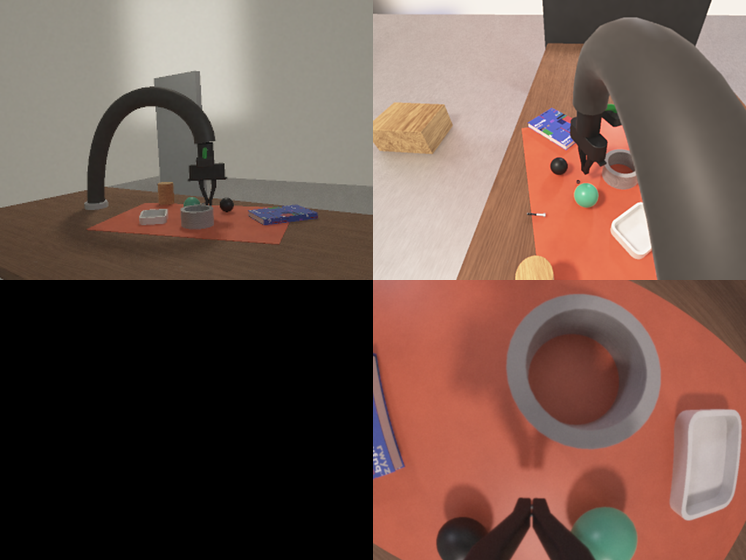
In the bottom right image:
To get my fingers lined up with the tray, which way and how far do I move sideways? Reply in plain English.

Just about 18.2 cm to the right.

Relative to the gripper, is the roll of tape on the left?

No.

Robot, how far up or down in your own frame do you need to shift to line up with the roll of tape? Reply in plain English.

11.5 cm up relative to the gripper axis.

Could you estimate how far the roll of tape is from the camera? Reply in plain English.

The camera is 13.7 cm from the roll of tape.

